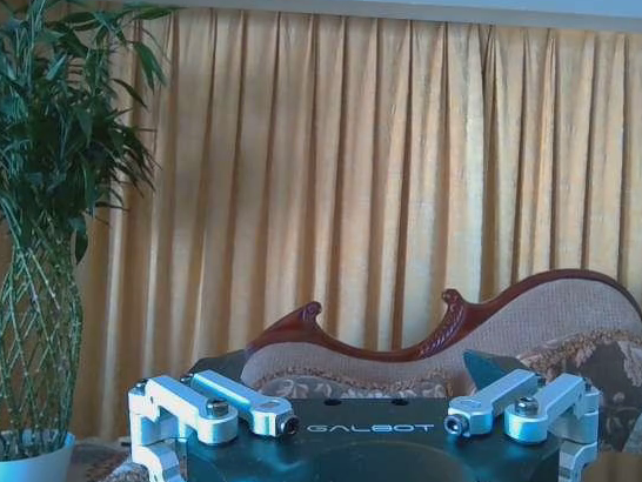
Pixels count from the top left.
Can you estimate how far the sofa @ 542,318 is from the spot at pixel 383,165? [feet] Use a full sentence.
The 3D distance between the spot at pixel 383,165 and the sofa @ 542,318 comes to 3.6 ft.
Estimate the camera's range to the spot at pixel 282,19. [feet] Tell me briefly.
The spot at pixel 282,19 sits 8.0 ft from the camera.
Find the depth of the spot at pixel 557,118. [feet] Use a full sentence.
The camera's distance to the spot at pixel 557,118 comes out to 8.0 ft.
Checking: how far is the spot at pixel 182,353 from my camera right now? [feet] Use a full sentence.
From the viewpoint of this photo, the spot at pixel 182,353 is 7.9 ft away.
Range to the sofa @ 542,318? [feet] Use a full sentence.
The estimated depth of the sofa @ 542,318 from the camera is 5.8 ft.
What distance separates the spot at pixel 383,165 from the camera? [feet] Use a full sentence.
The camera's distance to the spot at pixel 383,165 comes out to 7.9 ft.
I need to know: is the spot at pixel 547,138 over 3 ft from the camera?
yes
